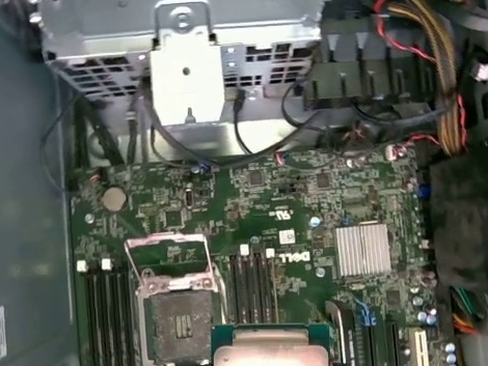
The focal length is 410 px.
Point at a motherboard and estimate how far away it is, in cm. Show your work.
Location: (293, 240)
Opposite edges: (77, 308), (432, 287)
Size in pixels = √((432 - 77)² + (308 - 287)²) = 356 px
Physical size ≈ 30.7 cm
Depth = focal length × physical size / size in pixels = 410 × 30.7 / 356 = 35.4 cm
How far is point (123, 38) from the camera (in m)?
0.28
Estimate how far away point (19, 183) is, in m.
0.28
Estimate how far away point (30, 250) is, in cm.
28.7
